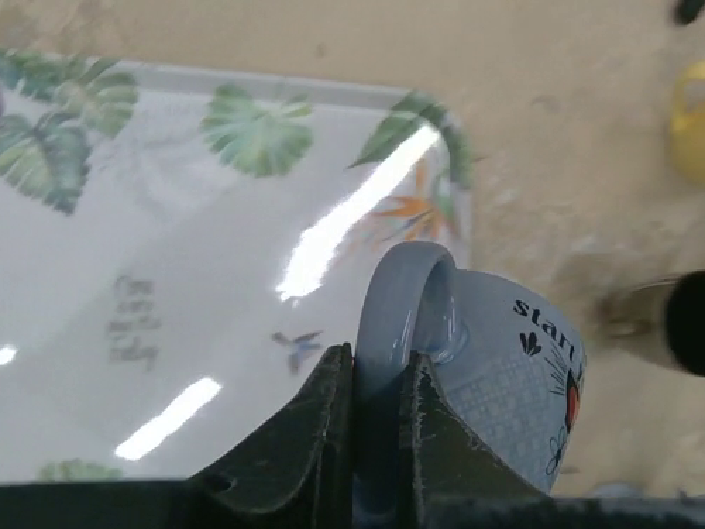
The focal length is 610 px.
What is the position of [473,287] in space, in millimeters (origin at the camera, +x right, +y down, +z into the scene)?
(34, 6, 167)

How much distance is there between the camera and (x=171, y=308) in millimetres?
395

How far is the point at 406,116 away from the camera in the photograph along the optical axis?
0.423m

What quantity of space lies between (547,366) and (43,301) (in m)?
0.330

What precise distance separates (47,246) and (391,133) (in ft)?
0.753

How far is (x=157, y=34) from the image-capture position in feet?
1.347

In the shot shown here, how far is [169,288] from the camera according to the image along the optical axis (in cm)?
39.5

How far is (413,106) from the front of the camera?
1.370 ft

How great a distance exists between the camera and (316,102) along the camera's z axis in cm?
41.4

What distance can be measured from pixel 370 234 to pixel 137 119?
6.52 inches

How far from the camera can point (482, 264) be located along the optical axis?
1.405 ft

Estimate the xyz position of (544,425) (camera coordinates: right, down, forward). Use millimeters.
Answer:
(50, 42, 154)

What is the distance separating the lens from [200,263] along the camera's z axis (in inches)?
15.69

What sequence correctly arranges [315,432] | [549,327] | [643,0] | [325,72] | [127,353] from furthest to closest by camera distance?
[643,0]
[325,72]
[127,353]
[549,327]
[315,432]

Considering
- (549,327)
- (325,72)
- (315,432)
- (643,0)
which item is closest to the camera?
(315,432)

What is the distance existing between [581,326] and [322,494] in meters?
0.406

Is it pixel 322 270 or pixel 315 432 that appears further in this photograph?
pixel 322 270

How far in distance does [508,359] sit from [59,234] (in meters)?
0.323

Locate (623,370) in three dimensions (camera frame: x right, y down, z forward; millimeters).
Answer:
(204, 80, 437)

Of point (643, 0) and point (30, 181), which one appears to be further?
point (643, 0)

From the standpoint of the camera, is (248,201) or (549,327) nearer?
(549,327)

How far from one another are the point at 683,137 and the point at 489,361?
0.360 m

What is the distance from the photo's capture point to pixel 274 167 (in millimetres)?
409
